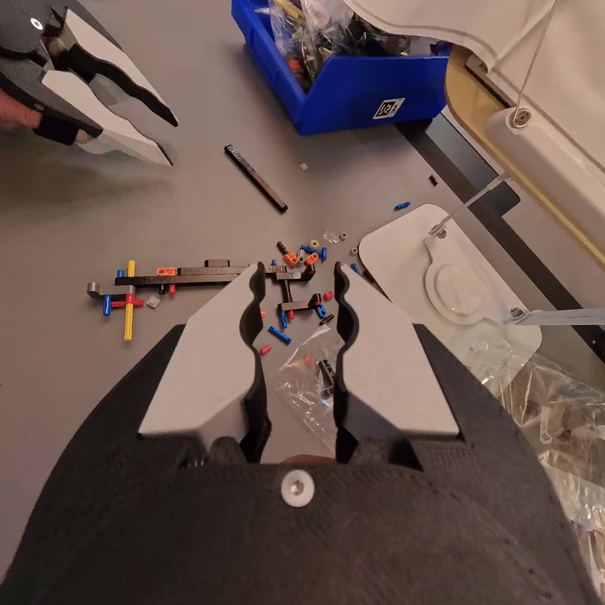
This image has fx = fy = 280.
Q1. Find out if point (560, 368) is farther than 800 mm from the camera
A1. No

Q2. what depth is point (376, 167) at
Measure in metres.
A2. 0.386 m

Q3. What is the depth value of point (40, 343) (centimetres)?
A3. 21.5 cm

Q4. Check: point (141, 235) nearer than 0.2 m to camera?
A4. No

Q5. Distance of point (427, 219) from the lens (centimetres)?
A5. 37.2 cm

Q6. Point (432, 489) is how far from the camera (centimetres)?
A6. 5.1 cm

